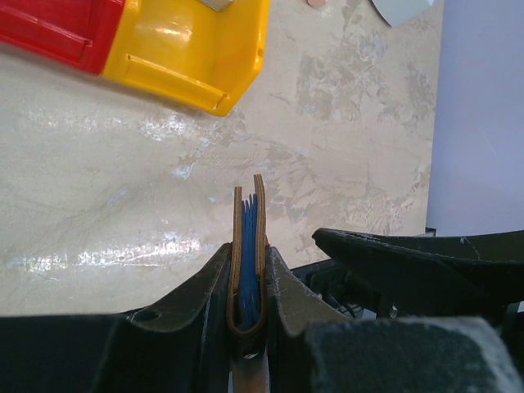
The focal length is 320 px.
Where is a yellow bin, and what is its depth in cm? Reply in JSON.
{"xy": [186, 52], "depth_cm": 32.4}
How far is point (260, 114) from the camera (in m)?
0.394
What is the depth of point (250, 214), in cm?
13.5
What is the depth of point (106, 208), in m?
0.299
